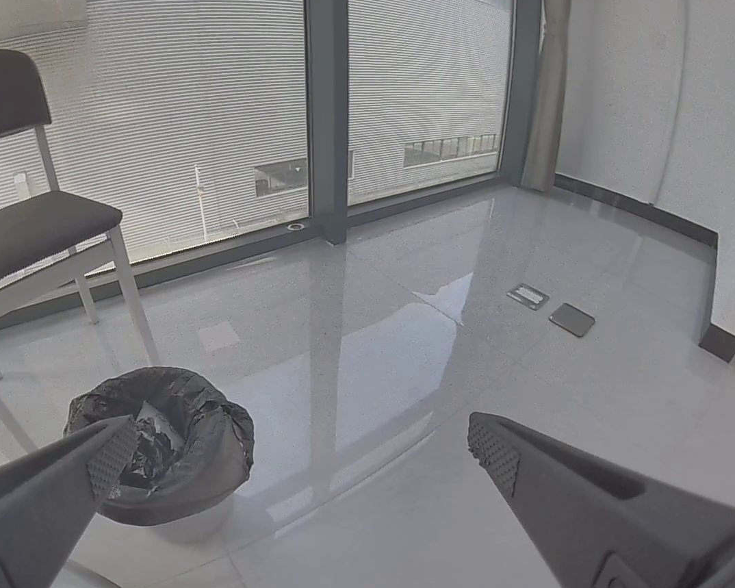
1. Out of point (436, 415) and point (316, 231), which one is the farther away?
point (316, 231)
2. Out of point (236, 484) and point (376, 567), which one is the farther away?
point (376, 567)
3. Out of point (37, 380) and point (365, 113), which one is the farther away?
point (365, 113)
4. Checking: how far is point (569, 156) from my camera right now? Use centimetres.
218.1
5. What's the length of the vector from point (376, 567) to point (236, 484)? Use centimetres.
28.8
